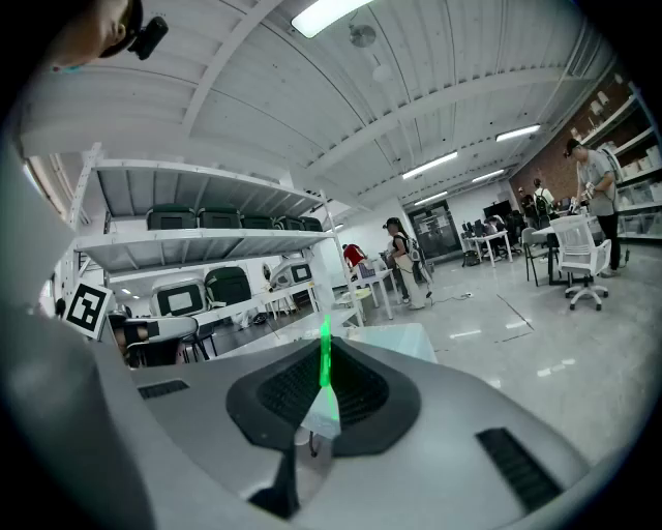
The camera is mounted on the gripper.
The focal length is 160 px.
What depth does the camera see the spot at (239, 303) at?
~735 mm

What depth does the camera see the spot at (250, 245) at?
~1149 mm

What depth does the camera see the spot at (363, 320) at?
~2647 mm

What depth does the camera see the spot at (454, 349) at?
~1156 mm

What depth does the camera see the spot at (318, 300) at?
~1955 mm

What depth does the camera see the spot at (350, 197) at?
~3817 mm

